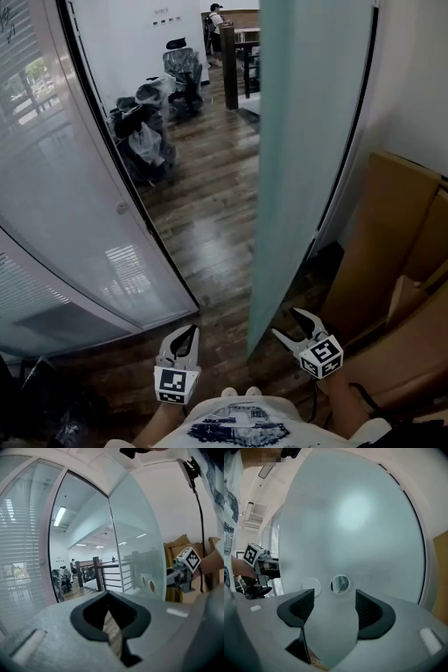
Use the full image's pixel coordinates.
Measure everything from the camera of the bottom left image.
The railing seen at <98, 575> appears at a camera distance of 6.1ft.
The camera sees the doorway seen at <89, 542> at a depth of 10.9ft.
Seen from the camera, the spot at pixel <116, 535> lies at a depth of 3.1ft.
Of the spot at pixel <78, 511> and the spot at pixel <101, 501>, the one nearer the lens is the spot at pixel <101, 501>.
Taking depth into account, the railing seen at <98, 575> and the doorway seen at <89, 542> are 7.1ft apart.
